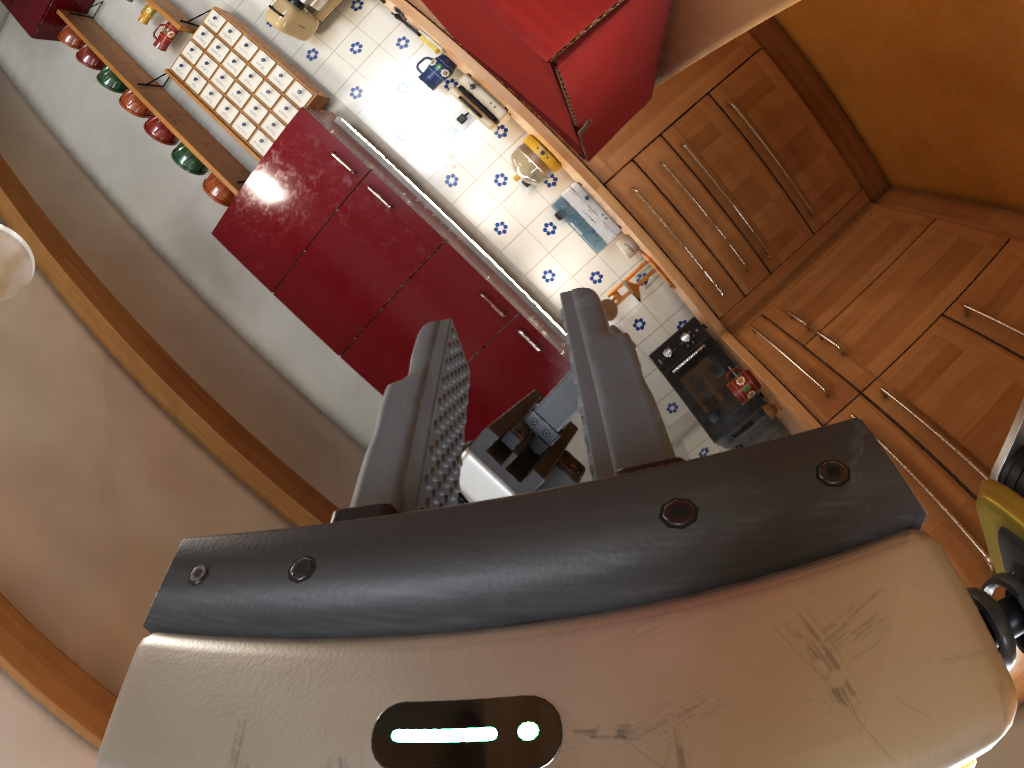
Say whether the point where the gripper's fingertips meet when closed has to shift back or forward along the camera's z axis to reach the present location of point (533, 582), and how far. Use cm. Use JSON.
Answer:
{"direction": "back", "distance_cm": 9.6}

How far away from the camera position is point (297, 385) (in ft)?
8.33

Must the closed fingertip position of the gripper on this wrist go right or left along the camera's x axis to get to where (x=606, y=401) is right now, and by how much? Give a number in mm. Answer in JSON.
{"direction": "right", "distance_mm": 18}

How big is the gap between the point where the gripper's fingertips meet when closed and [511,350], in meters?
1.91

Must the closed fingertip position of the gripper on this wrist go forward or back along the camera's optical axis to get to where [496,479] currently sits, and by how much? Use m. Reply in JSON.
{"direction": "forward", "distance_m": 0.155}

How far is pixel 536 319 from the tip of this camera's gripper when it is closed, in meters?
1.99

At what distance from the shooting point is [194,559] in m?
0.07

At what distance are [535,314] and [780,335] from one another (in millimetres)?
1039

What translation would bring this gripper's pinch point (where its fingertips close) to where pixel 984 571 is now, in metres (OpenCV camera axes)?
(0.738, 0.308, 0.381)

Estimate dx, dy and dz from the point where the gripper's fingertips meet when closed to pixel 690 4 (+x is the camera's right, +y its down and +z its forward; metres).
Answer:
(0.085, -0.167, 0.040)

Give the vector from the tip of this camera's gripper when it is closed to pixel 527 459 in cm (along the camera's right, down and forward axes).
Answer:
(1.0, 6.4, 18.1)

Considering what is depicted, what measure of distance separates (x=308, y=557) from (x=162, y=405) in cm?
216.4

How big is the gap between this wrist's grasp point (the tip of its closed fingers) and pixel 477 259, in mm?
1974

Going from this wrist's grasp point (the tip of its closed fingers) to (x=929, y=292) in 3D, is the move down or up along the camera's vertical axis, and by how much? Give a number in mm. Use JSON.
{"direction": "up", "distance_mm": 218}

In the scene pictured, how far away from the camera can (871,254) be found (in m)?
1.30

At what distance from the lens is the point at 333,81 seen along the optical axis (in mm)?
1932

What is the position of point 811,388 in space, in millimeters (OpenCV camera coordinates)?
(769, 12, 1181)

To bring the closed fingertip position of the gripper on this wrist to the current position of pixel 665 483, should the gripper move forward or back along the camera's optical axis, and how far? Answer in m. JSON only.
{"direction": "back", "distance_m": 0.090}

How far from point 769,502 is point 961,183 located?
1.75 m

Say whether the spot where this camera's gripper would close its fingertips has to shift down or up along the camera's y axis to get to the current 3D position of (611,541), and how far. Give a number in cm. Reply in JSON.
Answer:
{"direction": "down", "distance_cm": 3.3}
